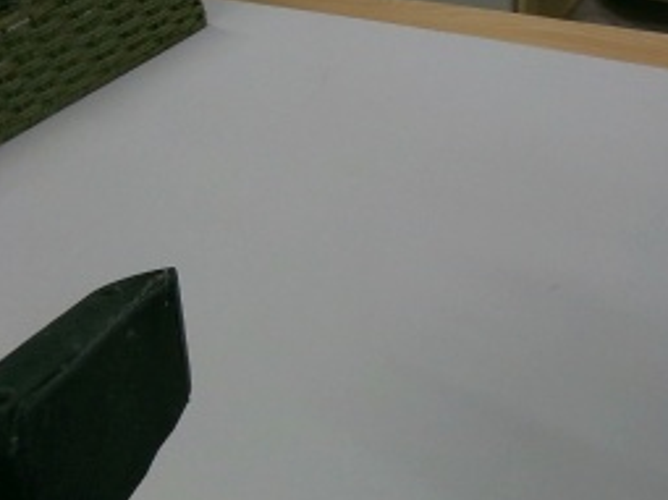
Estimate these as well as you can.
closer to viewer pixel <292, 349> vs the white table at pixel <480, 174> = pixel <292, 349>
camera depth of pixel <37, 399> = 6 cm
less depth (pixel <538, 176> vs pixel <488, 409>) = pixel <488, 409>
